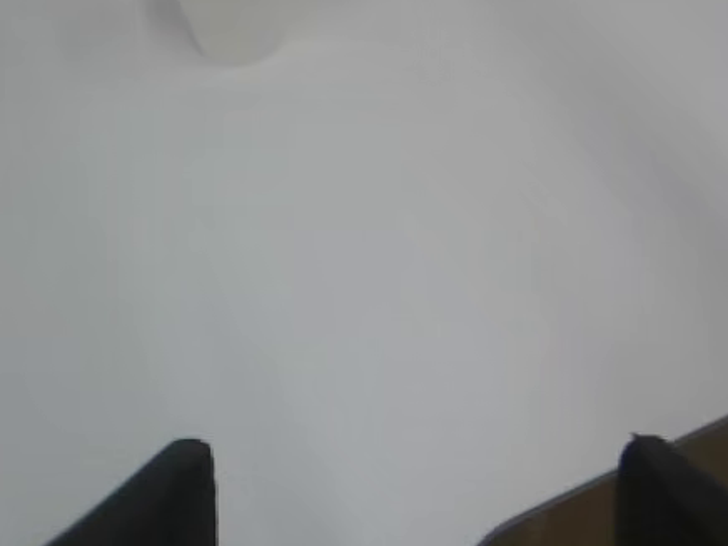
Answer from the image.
Checking: how far is the surface at <543, 491> from my camera right now (m)?
Answer: about 0.342 metres
Estimate depth: the surface at <456, 232>. In m, please.
Answer: about 0.414 metres
Depth reading at the surface at <476, 528> (m)?
Answer: about 0.336 metres
